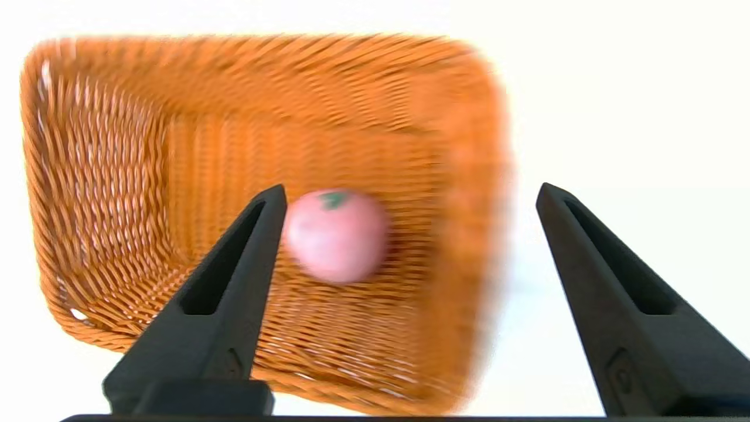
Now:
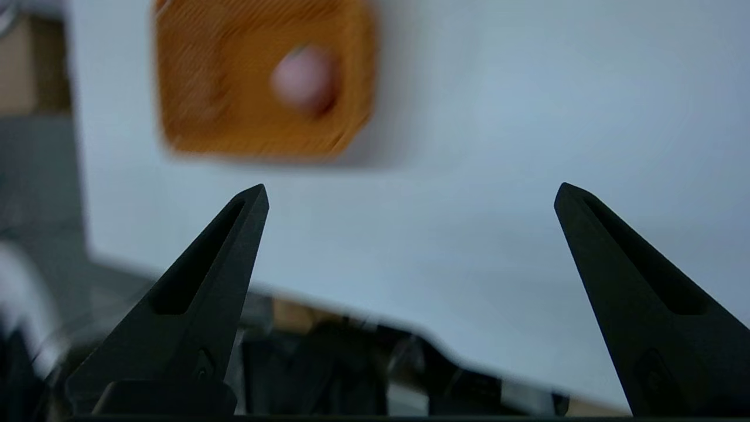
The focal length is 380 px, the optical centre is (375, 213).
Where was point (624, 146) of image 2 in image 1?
out of view
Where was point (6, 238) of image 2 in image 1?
out of view
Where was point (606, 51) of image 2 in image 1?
out of view
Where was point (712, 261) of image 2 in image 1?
out of view
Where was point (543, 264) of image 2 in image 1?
out of view
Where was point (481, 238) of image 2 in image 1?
out of view
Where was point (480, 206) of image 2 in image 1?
out of view
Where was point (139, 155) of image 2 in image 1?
out of view
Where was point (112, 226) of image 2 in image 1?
out of view
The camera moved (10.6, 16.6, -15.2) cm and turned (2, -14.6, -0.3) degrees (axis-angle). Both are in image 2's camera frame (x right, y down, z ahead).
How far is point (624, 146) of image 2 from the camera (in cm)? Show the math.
Same point in image 1: out of view, so can't triangulate
Depth ≈ 30.1 cm
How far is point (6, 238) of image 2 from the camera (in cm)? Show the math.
Same point in image 1: out of view, so can't triangulate
Depth ≈ 207.9 cm
